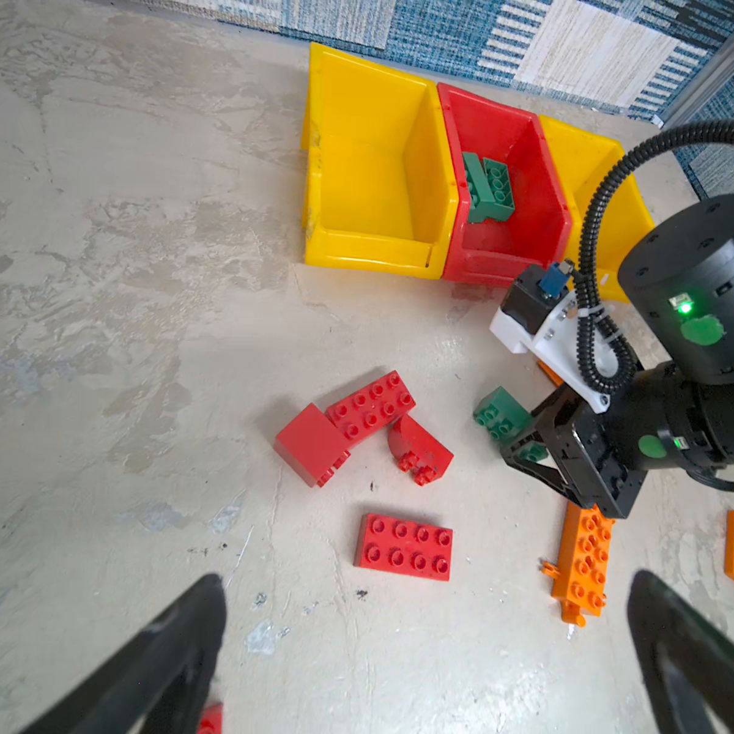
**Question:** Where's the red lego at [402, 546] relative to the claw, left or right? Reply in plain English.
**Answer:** To center on the red lego at [402, 546], the arm must translate left.

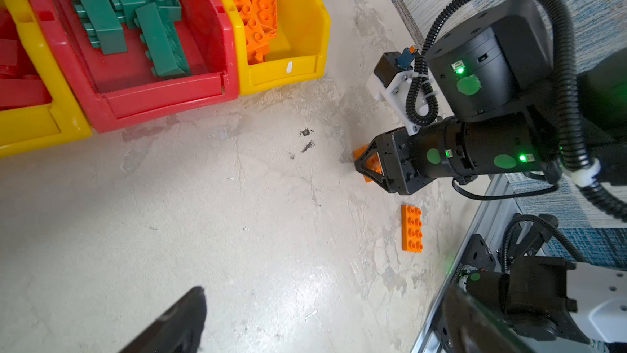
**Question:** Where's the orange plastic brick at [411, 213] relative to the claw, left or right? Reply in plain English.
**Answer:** To center on the orange plastic brick at [411, 213], the arm must translate right.

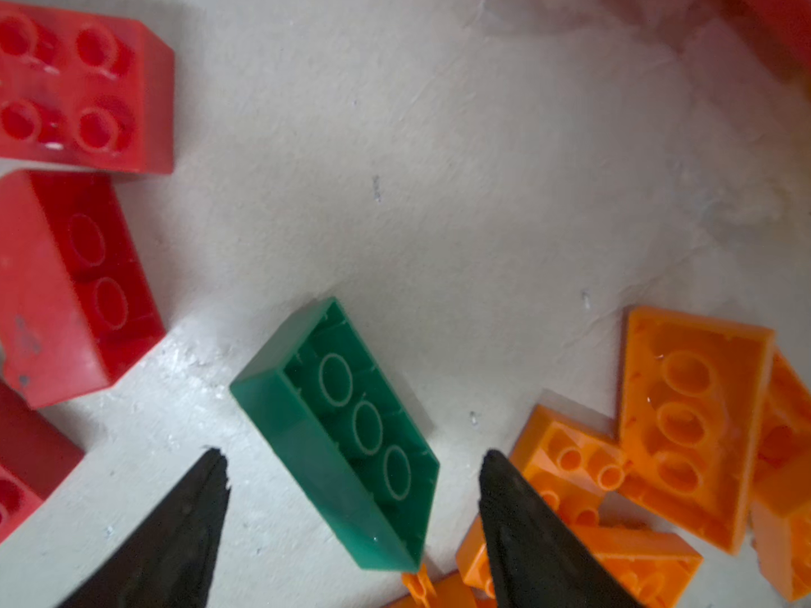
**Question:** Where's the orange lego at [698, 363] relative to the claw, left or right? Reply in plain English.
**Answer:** To center on the orange lego at [698, 363], the arm must translate right.

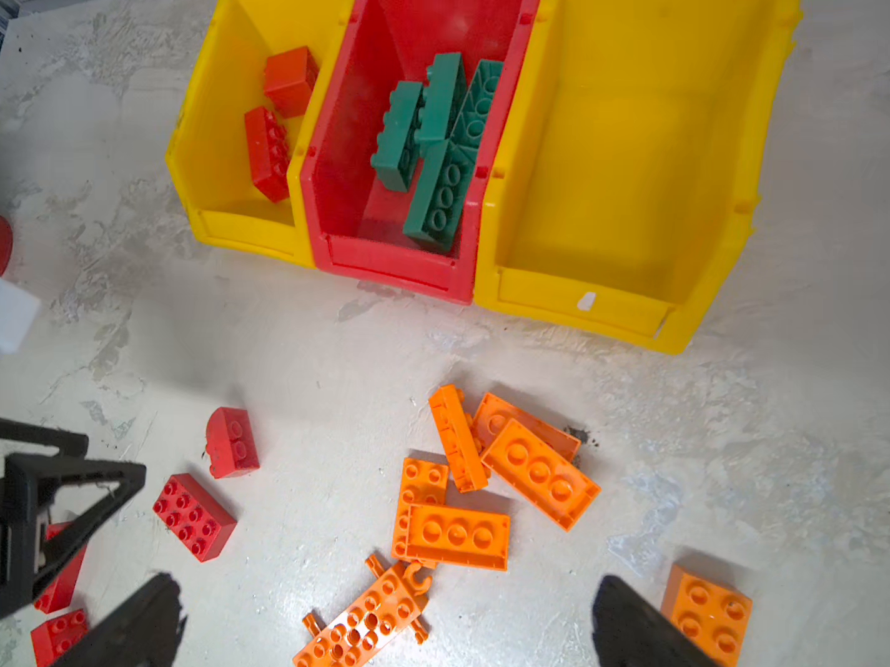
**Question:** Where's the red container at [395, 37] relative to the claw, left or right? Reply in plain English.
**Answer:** To center on the red container at [395, 37], the arm must translate right.

